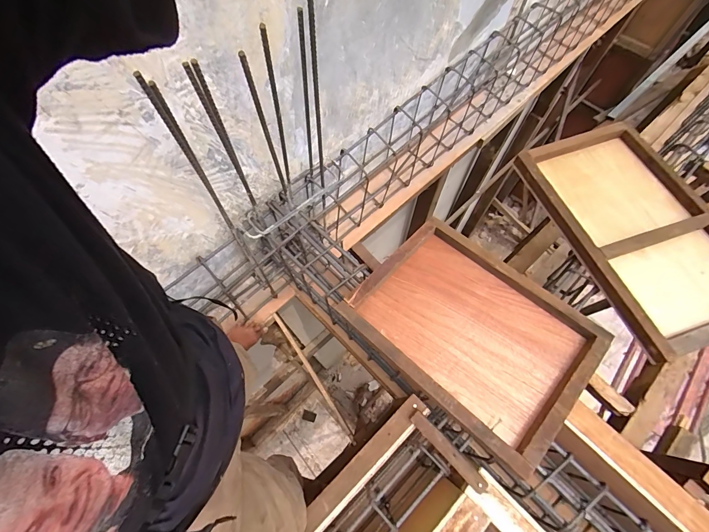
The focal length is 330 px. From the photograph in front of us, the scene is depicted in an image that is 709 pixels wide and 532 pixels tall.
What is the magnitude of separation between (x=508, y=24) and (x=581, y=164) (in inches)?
29.66

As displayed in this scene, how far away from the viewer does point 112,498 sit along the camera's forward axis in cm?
20.7

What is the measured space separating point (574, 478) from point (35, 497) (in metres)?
1.034

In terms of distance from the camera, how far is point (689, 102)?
1629 millimetres

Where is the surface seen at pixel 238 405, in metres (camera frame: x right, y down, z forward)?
(-0.150, 0.180, 0.426)

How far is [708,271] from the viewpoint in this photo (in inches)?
34.10

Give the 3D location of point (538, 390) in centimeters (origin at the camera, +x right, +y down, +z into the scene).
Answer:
(41.5, 28.0, 74.2)

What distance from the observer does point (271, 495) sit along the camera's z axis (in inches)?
21.77

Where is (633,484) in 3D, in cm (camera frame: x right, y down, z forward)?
(57.4, 45.2, 68.1)

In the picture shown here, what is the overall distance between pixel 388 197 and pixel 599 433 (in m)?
1.021

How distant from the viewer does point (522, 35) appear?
140.0cm

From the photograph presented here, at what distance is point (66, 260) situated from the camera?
0.177 m

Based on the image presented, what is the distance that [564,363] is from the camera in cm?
76.9

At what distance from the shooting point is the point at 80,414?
7.13 inches

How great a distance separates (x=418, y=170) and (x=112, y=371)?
1.424 m

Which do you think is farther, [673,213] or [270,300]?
[270,300]

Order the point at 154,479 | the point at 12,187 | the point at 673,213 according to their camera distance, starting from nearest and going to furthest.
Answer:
the point at 12,187 < the point at 154,479 < the point at 673,213

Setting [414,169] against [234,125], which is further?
[414,169]

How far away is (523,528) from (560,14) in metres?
1.909

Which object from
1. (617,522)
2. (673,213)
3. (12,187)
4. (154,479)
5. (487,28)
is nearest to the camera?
(12,187)

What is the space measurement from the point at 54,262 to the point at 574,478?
107.9 centimetres

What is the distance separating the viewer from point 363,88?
1.016 meters

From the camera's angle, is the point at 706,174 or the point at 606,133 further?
the point at 706,174
